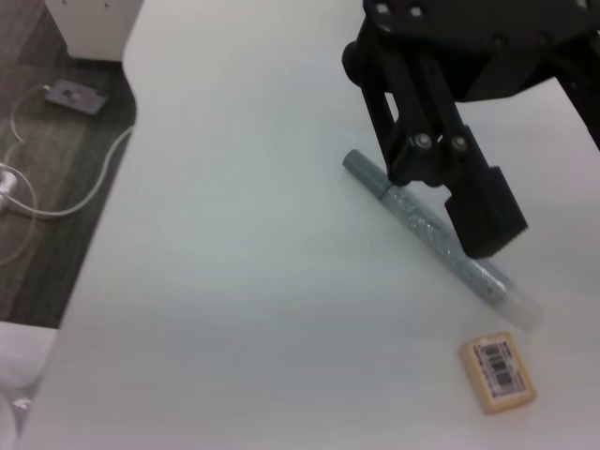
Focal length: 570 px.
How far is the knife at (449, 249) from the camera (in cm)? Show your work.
Actual size ~ 13.1 cm
Opposite edges: (344, 158), (536, 324)
Apparent size = sqrt((536 - 344)**2 + (324 - 158)**2) = 254 px
Depth = focal length * actual size / apparent size = 570 * 13.1 / 254 = 29.4 cm
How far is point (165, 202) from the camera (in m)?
0.32
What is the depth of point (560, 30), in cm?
16.5
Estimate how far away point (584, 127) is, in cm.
33.9
